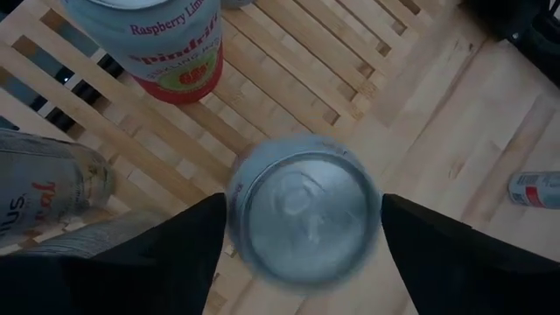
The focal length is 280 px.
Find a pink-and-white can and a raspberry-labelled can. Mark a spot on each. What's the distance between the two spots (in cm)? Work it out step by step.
Pink-and-white can: pixel (302, 220), depth ≈ 9.5 cm
Raspberry-labelled can: pixel (162, 44), depth ≈ 11.8 cm
Gap across the image ≈ 9.0 cm
Depth gap = 11.8 - 9.5 = 2.3 cm
Total distance = √(gap across the image² + depth gap²) = √(9.0² + 2.3²) = 9.3 cm
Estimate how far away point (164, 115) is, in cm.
21.7
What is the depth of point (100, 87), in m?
0.21
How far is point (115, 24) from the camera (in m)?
0.11
